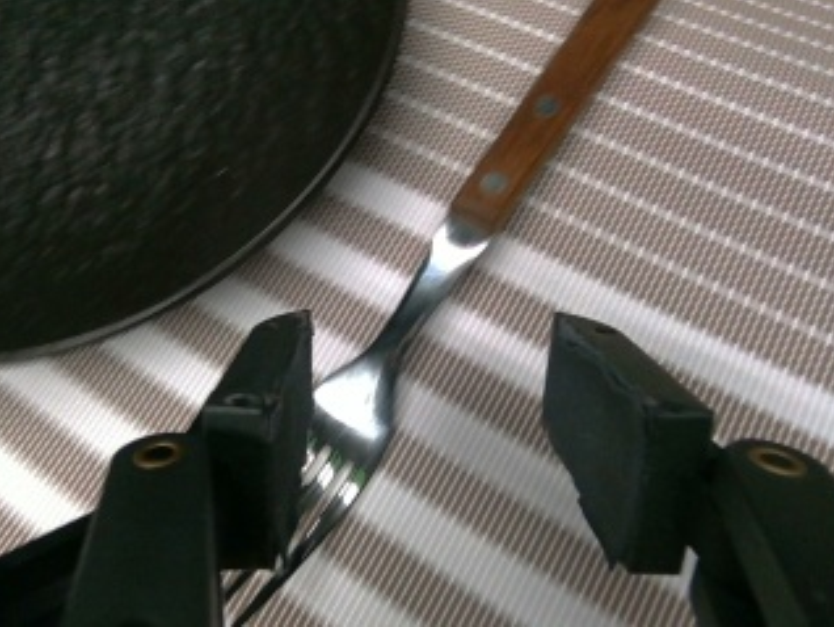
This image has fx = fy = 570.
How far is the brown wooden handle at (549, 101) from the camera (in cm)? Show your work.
Real size: about 1.5 cm
Edges: (529, 88), (575, 119)
Size in the image = sqrt((575 - 529)^2 + (119 - 88)^2) = 55 px
Distance from the camera = focal length * real size / size in the image = 570 * 1.5 / 55 = 15.5 cm
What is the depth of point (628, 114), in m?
0.159
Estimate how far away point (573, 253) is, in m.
0.148
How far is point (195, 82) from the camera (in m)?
0.169
